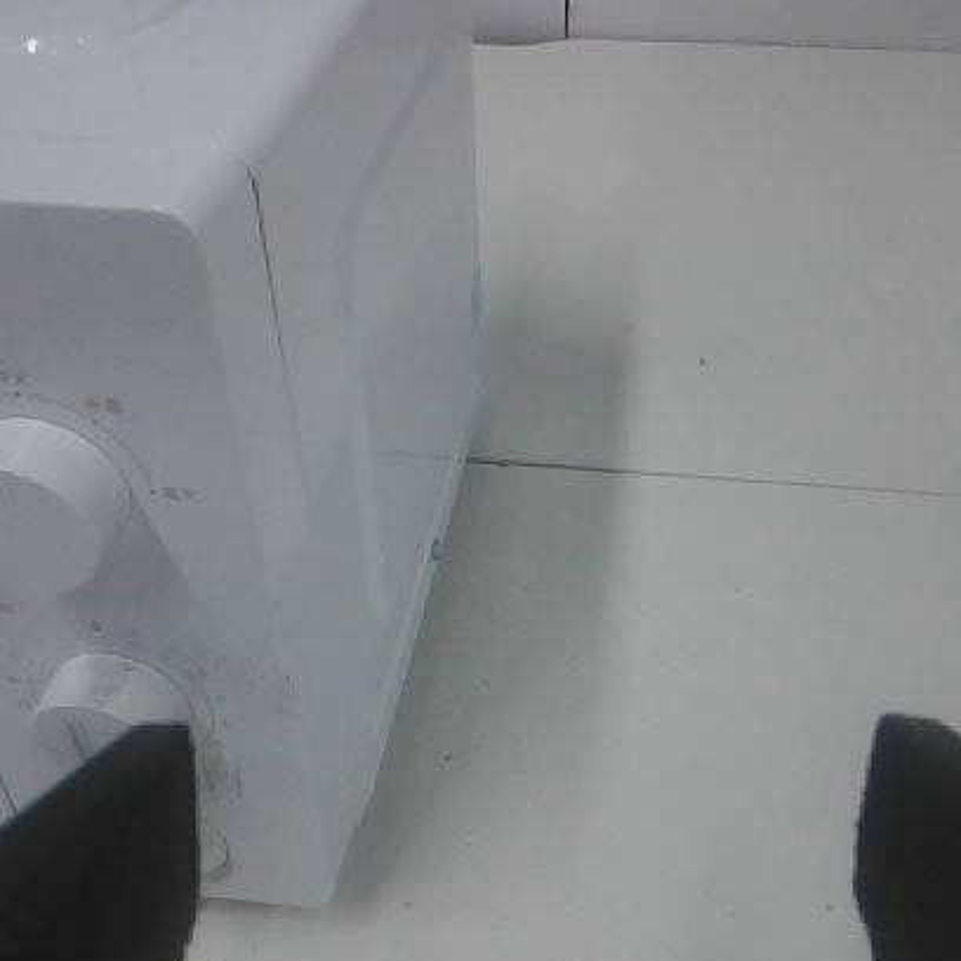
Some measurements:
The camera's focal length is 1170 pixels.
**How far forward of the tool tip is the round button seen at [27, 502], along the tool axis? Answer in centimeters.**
13.0

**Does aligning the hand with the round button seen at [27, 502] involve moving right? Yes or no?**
no

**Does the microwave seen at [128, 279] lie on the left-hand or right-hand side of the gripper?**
left

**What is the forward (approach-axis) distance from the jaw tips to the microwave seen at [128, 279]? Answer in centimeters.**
13.0

